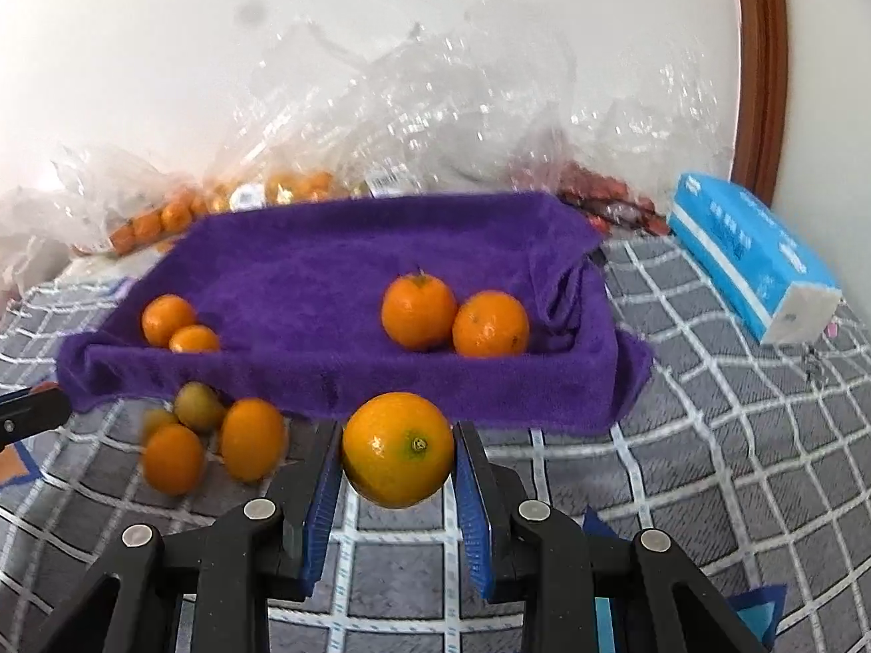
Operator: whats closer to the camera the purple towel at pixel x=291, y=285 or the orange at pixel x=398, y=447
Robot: the orange
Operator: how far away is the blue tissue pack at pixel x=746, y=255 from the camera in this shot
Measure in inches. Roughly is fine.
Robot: 8in
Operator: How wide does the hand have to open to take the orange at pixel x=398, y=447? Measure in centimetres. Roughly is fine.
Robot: 3cm
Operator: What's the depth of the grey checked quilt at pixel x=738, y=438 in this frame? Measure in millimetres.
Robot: 146mm
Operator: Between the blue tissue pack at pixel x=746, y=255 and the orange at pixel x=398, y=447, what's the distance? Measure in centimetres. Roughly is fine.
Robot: 27cm
